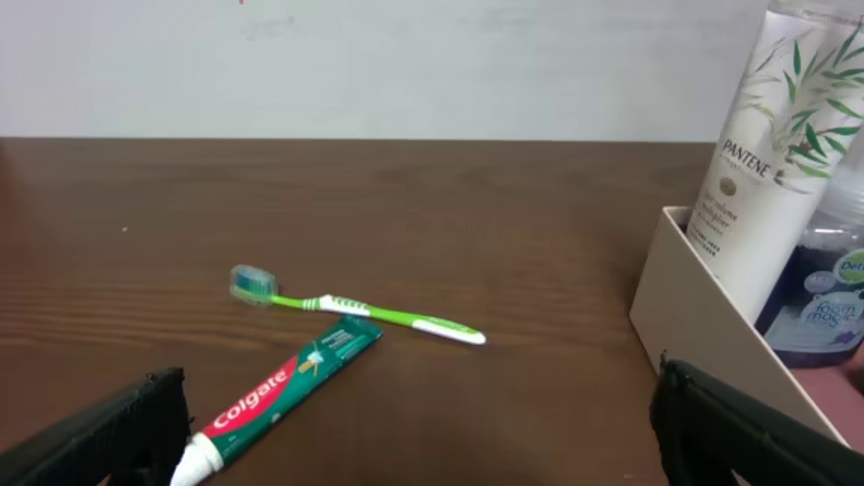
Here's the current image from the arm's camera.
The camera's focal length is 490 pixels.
Lateral shift needed to align the end effector with the tube at <816, 71>?

17.5 cm right

Should the TCP slide left or right to align with the bottle at <825, 303>?

right

In the photo, does the toothbrush at <251, 282> appear to the left of the hand? Return a boolean.

true

Horizontally speaking, is the toothpaste at <265, 403> right of the tool tip? Return a boolean.

false

Distance the end effector must still advance to draw even with the bottle at <825, 303>?

15.7 cm

What's the tool-frame vertical offset between the gripper's line and the tube at <816, 71>?

3.7 cm up

